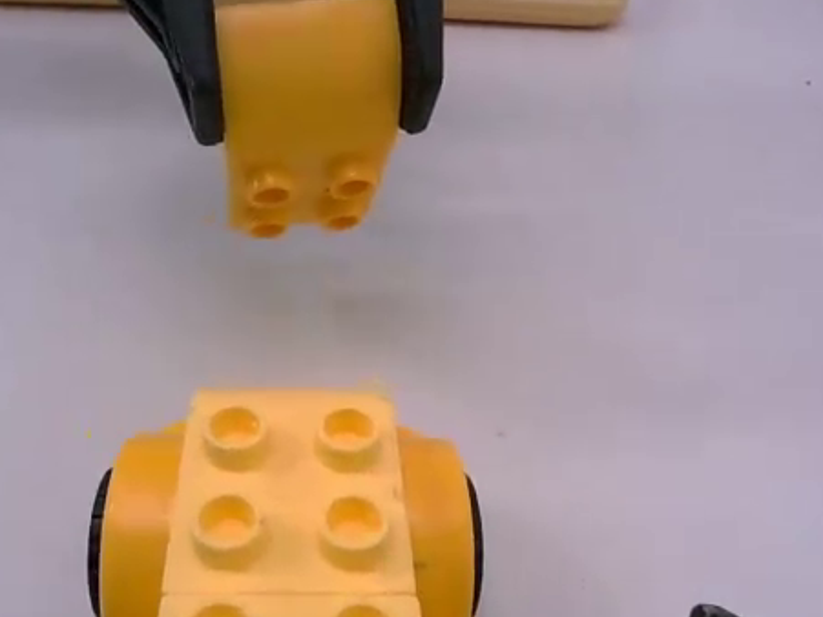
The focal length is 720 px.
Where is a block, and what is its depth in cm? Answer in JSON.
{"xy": [285, 506], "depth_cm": 9.7}
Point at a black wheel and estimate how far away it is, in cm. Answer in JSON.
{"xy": [103, 488], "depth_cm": 11.2}
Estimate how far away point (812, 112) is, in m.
0.324
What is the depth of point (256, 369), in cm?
17.5
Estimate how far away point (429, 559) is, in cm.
10.5
